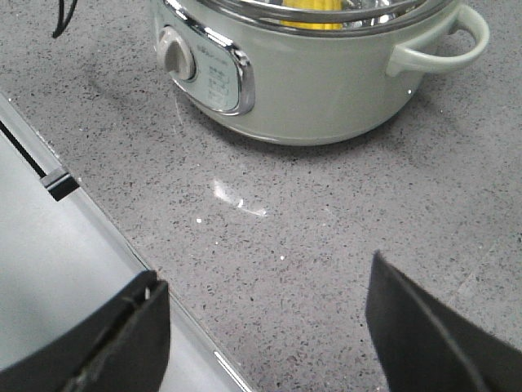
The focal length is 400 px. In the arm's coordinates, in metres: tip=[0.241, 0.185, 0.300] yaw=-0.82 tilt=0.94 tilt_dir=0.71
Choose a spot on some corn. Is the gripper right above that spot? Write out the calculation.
Corn: at (313, 25)
Where the gripper would land: (253, 385)
Offset right in the image: about 0.034 m
Offset up in the image: about 0.177 m
Image right, in the arm's axes = (cos(yaw), sin(yaw)) = (cos(-0.82), sin(-0.82)) = (0.682, -0.731)
Image up, in the arm's axes = (-sin(yaw), cos(yaw)) = (0.731, 0.682)
Move = offset right * image right + offset up * image up = 0.034 * (0.682, -0.731) + 0.177 * (0.731, 0.682) = (0.153, 0.096) m
Goal = tip + move = (0.241, 0.185) + (0.153, 0.096) = (0.394, 0.281) m
Length of the move = sqrt(0.153^2 + 0.096^2) = 0.181 m
Lined up (within 0.02 m)? 0.181 >= 0.02, so no
